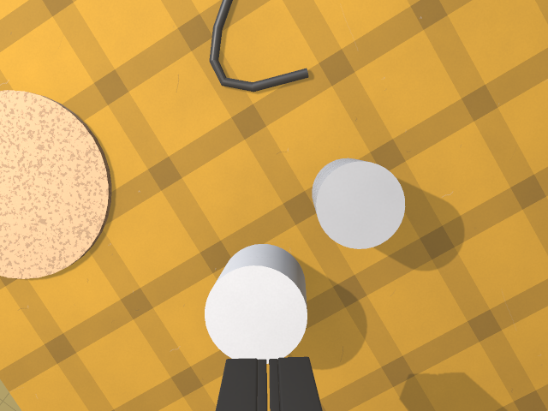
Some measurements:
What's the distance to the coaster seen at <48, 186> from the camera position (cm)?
21.9 centimetres

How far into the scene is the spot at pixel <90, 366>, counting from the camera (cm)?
23.4 centimetres

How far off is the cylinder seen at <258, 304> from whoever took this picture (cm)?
18.3 centimetres

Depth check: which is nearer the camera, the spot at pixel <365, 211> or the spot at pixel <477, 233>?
the spot at pixel <365, 211>

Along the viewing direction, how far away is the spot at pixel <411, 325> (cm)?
22.3 centimetres

